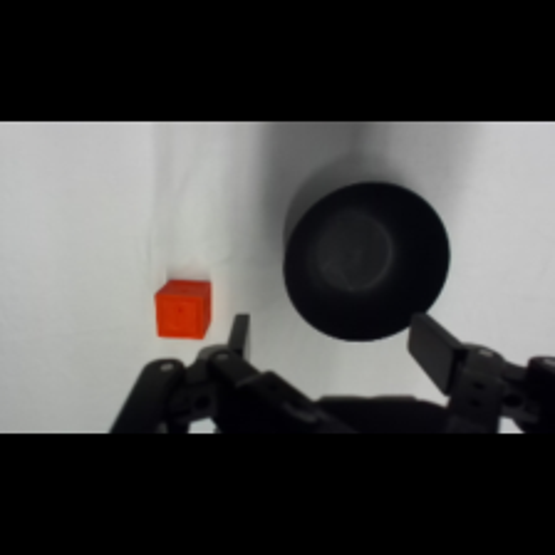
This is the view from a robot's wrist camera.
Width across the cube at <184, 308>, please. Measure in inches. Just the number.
2.3
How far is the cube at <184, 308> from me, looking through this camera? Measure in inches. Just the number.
13.6
